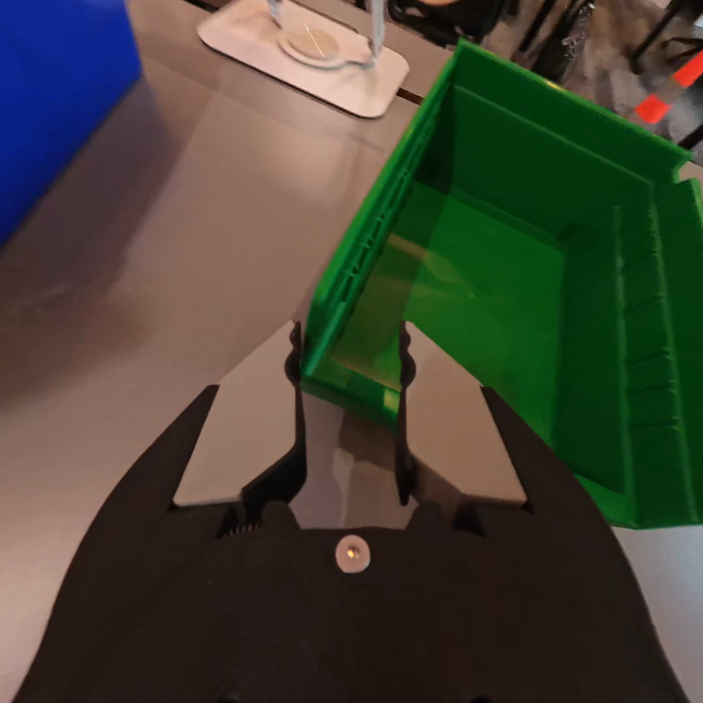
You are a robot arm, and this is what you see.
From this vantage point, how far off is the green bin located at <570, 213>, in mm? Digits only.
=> 294
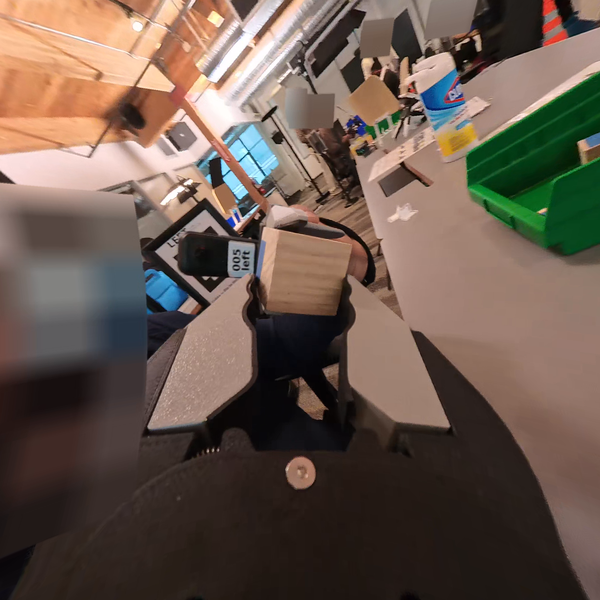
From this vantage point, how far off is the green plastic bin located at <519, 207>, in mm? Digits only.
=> 312
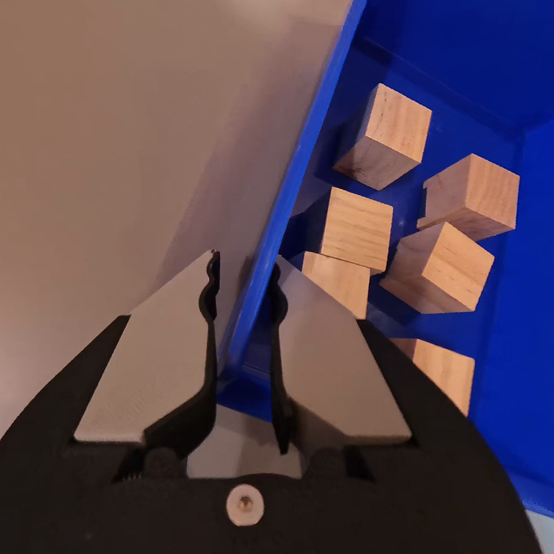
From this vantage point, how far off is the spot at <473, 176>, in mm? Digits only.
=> 212
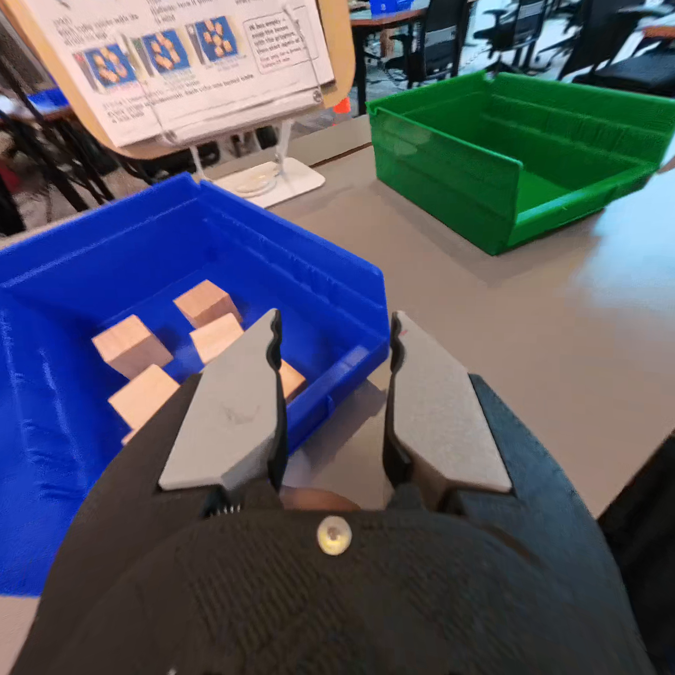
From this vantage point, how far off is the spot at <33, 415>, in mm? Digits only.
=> 177
